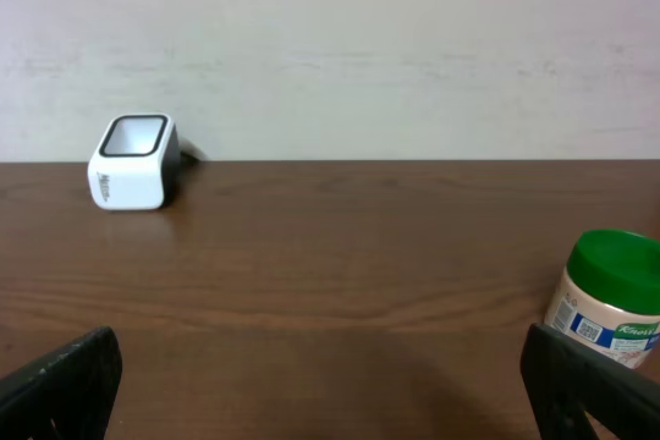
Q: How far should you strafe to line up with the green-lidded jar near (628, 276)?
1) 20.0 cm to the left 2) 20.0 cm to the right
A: 2
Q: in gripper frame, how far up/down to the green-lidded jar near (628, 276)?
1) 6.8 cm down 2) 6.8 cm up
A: 1
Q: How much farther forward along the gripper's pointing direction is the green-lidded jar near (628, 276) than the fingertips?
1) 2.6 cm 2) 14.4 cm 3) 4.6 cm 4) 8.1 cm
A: 2
